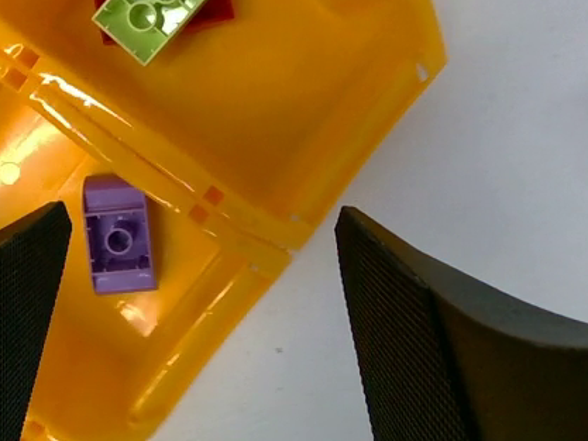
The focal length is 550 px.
Seen in this image, does the gripper lie right or left of the purple lego located at <117, 231>? Format: JSON -> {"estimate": "right"}
Would the fingertips stop short of the purple lego located at <117, 231> with the gripper advancing 2.4 cm? Format: JSON -> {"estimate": true}
Is the purple lego located at <117, 231> located up or down from the yellow-green lego located at <157, 0>, as seen in the picture? Format: JSON -> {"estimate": "down"}
Looking across the image horizontally, which side of the yellow-green lego located at <157, 0> are the gripper fingers on? Format: JSON -> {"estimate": "right"}
